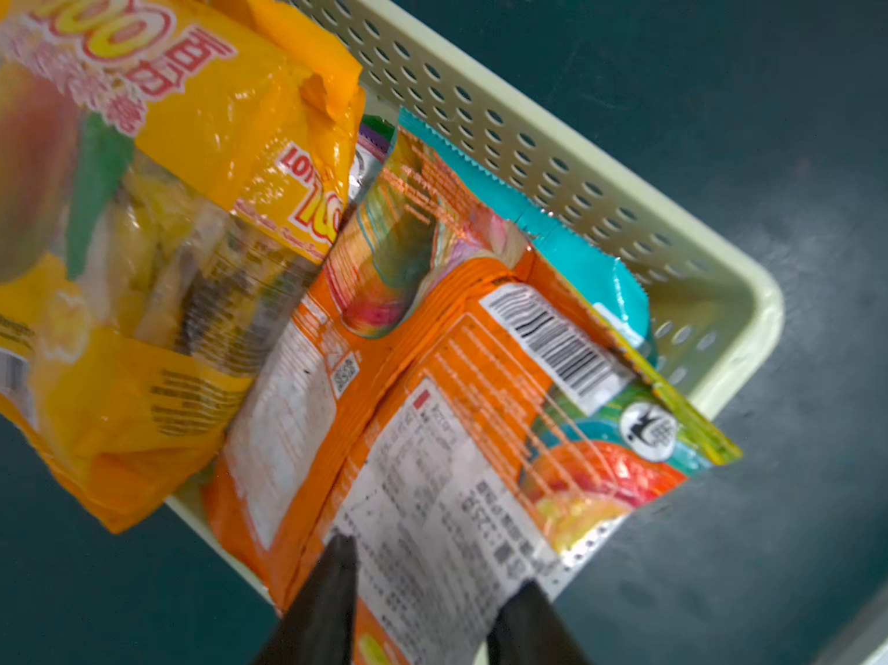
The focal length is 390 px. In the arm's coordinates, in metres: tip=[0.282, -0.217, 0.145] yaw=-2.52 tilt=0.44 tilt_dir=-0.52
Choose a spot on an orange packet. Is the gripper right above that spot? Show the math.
Orange packet: pixel (442, 434)
Where the gripper would land: (466, 413)
Error right in the picture: about 0.006 m, ignoring height (the point only appears left of the landing spot because of the viewpoint)
Error up in the picture: about 0.030 m, ignoring height (the point only appears below the landing spot because of the viewpoint)
Picture right, in the arm's axes = (cos(yaw), sin(yaw)) = (cos(-2.52), sin(-2.52)) = (-0.813, -0.582)
Picture up, in the arm's axes = (-sin(yaw), cos(yaw)) = (0.582, -0.813)
Move = error right * picture right + error up * picture up = 0.006 * (-0.813, -0.582) + 0.030 * (0.582, -0.813) = (0.013, -0.028) m
New position = tip + move = (0.282, -0.217) + (0.013, -0.028) = (0.295, -0.245) m
Distance to move = sqrt(0.013^2 + (-0.028)^2) = 0.031 m
Lined up (within 0.02 m)? 0.031 >= 0.02, so no
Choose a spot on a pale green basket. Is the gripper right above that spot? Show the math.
Pale green basket: pixel (763, 302)
Where the gripper would land: (466, 413)
Error right in the picture: about 0.099 m
Error up in the picture: about 0.058 m
Picture right, in the arm's axes = (cos(yaw), sin(yaw)) = (cos(-2.52), sin(-2.52)) = (-0.813, -0.582)
Picture up, in the arm's axes = (-sin(yaw), cos(yaw)) = (0.582, -0.813)
Move = error right * picture right + error up * picture up = 0.099 * (-0.813, -0.582) + 0.058 * (0.582, -0.813) = (-0.047, -0.105) m
New position = tip + move = (0.282, -0.217) + (-0.047, -0.105) = (0.235, -0.322) m
Distance to move = sqrt((-0.047)^2 + (-0.105)^2) = 0.115 m
Lined up (within 0.02 m)? 0.115 >= 0.02, so no
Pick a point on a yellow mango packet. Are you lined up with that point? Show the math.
Yellow mango packet: pixel (110, 210)
Where the gripper would land: (466, 413)
Error right in the picture: about -0.093 m
Error up in the picture: about 0.085 m
Picture right, in the arm's axes = (cos(yaw), sin(yaw)) = (cos(-2.52), sin(-2.52)) = (-0.813, -0.582)
Picture up, in the arm's axes = (-sin(yaw), cos(yaw)) = (0.582, -0.813)
Move = error right * picture right + error up * picture up = -0.093 * (-0.813, -0.582) + 0.085 * (0.582, -0.813) = (0.125, -0.015) m
New position = tip + move = (0.282, -0.217) + (0.125, -0.015) = (0.407, -0.232) m
Distance to move = sqrt(0.125^2 + (-0.015)^2) = 0.126 m
Lined up (within 0.02 m)? 0.126 >= 0.02, so no
